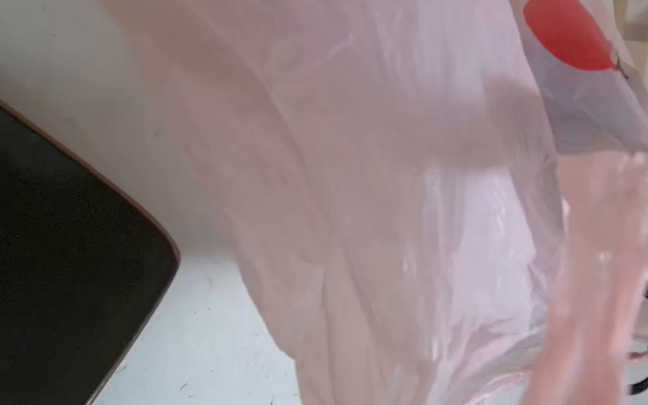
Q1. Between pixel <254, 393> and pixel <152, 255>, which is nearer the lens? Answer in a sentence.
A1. The nearer one is pixel <152, 255>.

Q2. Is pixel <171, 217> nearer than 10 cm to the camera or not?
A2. no

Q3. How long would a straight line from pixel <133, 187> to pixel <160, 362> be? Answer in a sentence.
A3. It's about 7.2 cm.

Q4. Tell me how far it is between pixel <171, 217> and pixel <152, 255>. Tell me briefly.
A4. Around 3.2 cm, point to point.

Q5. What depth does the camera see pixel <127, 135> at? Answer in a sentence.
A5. It's about 24.0 cm away.

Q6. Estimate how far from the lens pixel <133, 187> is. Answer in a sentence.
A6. It's roughly 23.8 cm from the lens.

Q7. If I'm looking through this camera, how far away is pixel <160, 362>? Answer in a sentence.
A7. Its depth is about 23.1 cm.

